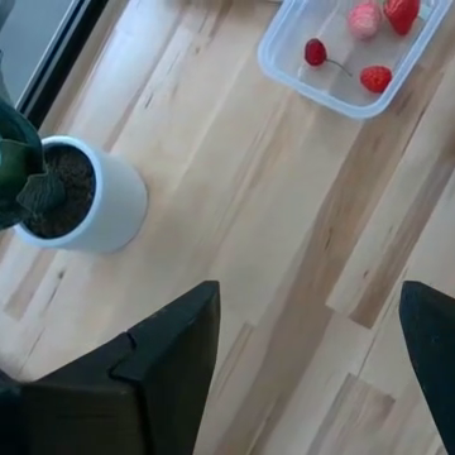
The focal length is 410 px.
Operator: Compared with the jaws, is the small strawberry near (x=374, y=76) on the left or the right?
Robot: Right
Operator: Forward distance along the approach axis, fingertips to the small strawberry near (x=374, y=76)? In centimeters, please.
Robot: 28.9 cm
